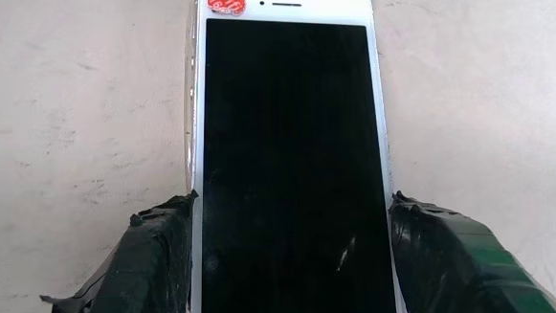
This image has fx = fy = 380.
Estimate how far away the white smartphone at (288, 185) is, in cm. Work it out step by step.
Actual span ~ 5.3 cm
Endpoints: (193, 185), (389, 185)
Span in pixels = 389 - 193 = 196 px
Depth = focal length * actual span / span in pixels = 380 * 5.3 / 196 = 10.3 cm
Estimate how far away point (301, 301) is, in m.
0.10
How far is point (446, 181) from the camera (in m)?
0.12
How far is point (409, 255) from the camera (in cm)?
8.9
